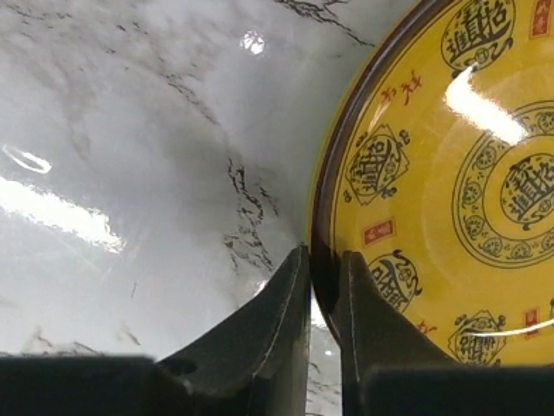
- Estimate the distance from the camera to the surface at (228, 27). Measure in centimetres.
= 15.0
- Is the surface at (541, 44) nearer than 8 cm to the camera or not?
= no
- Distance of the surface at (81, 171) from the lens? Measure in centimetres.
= 15.8
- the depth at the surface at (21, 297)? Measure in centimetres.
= 16.8
